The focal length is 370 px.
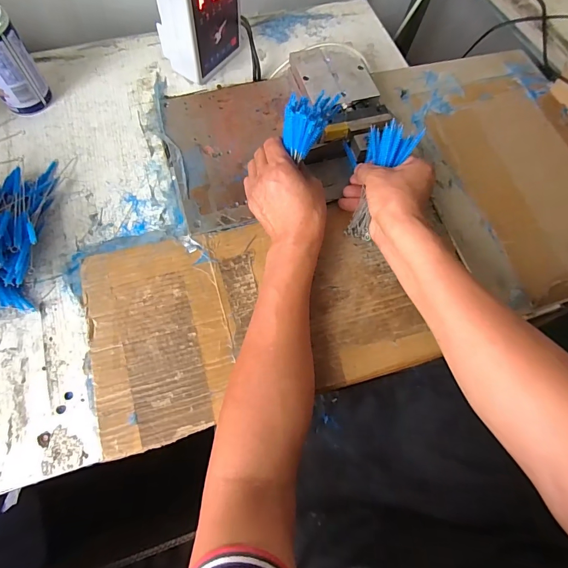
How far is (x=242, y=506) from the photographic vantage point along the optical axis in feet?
0.984

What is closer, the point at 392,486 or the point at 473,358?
the point at 473,358

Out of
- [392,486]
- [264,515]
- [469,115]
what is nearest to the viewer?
[264,515]

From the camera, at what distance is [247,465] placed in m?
0.315

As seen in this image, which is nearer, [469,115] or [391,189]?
[391,189]

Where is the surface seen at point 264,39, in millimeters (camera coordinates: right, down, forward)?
(-33, -409, 583)

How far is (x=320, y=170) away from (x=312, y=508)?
416 millimetres

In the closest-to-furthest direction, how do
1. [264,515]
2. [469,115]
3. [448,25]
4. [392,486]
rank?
[264,515]
[392,486]
[469,115]
[448,25]

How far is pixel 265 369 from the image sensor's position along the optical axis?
0.353 metres

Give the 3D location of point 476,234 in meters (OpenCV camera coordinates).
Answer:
(0.244, -0.066, 0.483)

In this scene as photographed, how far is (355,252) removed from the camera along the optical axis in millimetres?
463

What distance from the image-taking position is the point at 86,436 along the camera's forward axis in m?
0.374

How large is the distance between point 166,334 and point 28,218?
0.214m

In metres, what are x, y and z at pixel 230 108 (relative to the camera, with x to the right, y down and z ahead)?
(-0.079, -0.260, 0.519)

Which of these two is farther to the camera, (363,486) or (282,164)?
(363,486)

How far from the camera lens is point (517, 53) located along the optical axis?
636 mm

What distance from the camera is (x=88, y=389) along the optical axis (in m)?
0.386

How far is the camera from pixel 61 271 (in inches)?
16.67

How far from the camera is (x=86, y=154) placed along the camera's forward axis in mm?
481

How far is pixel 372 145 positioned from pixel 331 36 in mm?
290

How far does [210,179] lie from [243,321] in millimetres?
194

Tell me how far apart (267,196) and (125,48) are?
1.327 feet

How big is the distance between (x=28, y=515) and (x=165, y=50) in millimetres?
827
